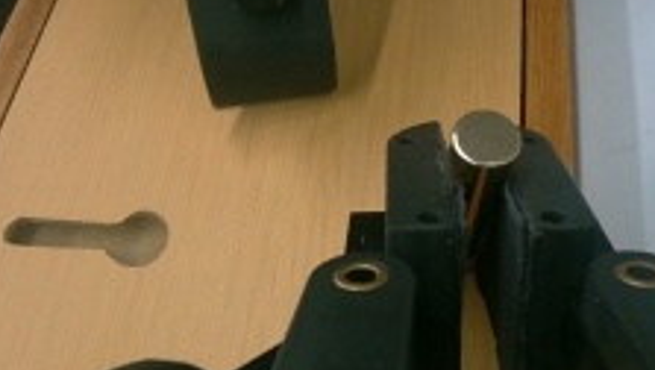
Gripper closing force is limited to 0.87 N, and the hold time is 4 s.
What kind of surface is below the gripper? A light wood-grain surface
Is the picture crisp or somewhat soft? The picture is somewhat soft and low in detail.
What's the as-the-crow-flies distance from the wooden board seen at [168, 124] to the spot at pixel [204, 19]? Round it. 2 cm
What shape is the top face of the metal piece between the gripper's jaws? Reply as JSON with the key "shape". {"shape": "round"}
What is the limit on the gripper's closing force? The closing force is limited to 0.87 N.
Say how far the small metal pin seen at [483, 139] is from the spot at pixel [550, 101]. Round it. 4 cm
